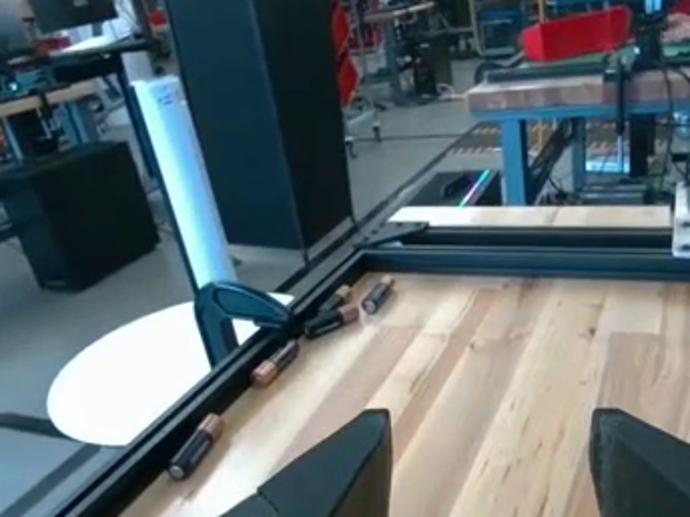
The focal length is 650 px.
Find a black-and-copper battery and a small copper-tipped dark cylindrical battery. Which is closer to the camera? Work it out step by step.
Black-and-copper battery: at (207, 433), depth ≈ 40.7 cm
Small copper-tipped dark cylindrical battery: at (269, 369), depth ≈ 46.9 cm
Compare the depths: 40.7 < 46.9
Answer: black-and-copper battery
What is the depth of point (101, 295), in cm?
305.6
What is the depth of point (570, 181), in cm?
260.3
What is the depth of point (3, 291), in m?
3.21
